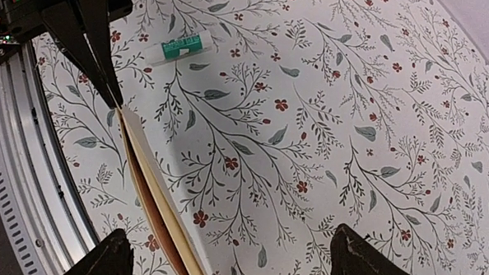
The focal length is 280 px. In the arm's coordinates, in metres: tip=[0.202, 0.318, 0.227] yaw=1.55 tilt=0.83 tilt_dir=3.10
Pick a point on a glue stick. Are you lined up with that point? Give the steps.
Glue stick: pixel (164, 52)
Where the gripper would land if it went straight down: (224, 221)
Gap right in the picture ≈ -0.075 m
Gap up in the picture ≈ 0.206 m
Picture right, in the arm's axes = (cos(yaw), sin(yaw)) = (cos(1.55), sin(1.55)) = (0.021, 1.000)
Picture up, in the arm's axes = (-sin(yaw), cos(yaw)) = (-1.000, 0.021)
Move = gap right × picture right + gap up × picture up = -0.075 × (0.021, 1.000) + 0.206 × (-1.000, 0.021) = (-0.208, -0.071) m
Goal = tip + move = (0.202, 0.318) + (-0.208, -0.071) = (-0.006, 0.247) m
Distance to move = √((-0.208)² + (-0.071)²) = 0.220 m
Lined up (within 0.02 m)? 0.220 ≥ 0.02, so no
